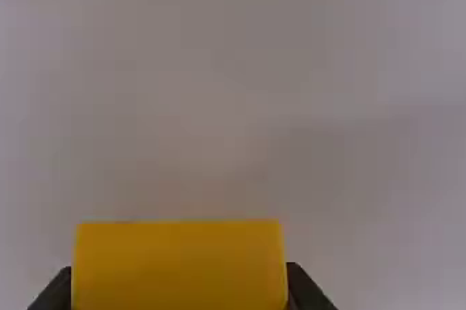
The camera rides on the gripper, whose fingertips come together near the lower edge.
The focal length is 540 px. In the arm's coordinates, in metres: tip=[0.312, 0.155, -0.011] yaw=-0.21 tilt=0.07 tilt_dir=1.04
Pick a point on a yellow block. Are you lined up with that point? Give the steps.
Yellow block: pixel (181, 305)
Going straight down, the gripper lands at: (186, 295)
Gap right in the picture: about 0.000 m
Gap up in the picture: about 0.010 m
Picture right, in the arm's axes = (cos(yaw), sin(yaw)) = (cos(-0.21), sin(-0.21)) = (0.978, -0.208)
Picture up, in the arm's axes = (-sin(yaw), cos(yaw)) = (0.208, 0.978)
Move = gap right * picture right + gap up * picture up = 0.000 * (0.978, -0.208) + 0.010 * (0.208, 0.978) = (0.002, 0.010) m
Goal = tip + move = (0.312, 0.155) + (0.002, 0.010) = (0.314, 0.165) m
Length of the move = sqrt(0.002^2 + 0.010^2) = 0.010 m
Lined up (within 0.02 m)? 0.010 < 0.02, so yes
